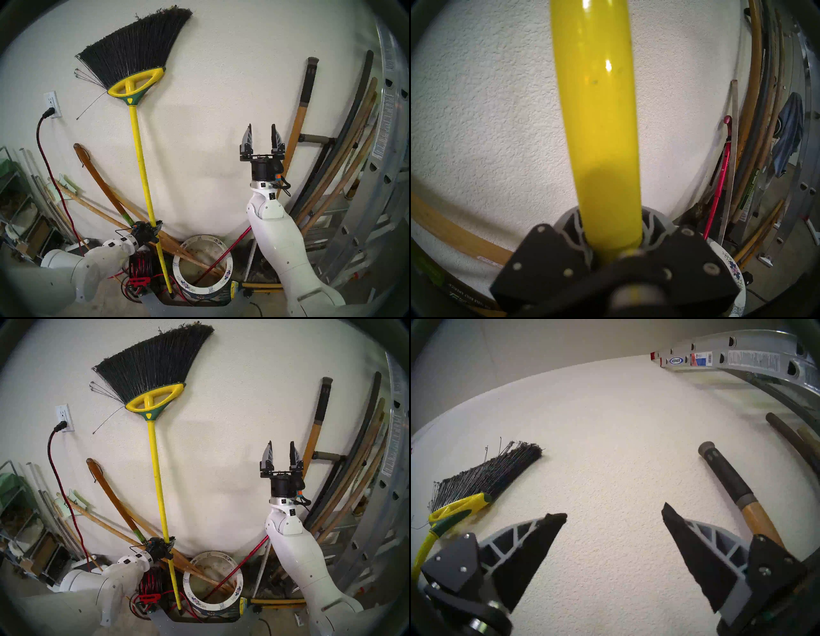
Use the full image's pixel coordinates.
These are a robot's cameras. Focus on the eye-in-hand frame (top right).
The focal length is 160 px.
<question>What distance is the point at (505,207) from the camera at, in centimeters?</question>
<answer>19.6 centimeters</answer>
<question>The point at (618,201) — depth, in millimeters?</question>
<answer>74 millimeters</answer>
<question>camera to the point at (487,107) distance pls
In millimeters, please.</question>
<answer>141 millimeters</answer>
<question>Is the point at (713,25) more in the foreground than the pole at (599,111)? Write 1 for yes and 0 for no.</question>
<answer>0</answer>
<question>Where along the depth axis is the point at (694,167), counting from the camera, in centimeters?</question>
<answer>52.9 centimeters</answer>
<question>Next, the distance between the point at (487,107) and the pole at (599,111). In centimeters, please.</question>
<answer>15.2 centimeters</answer>
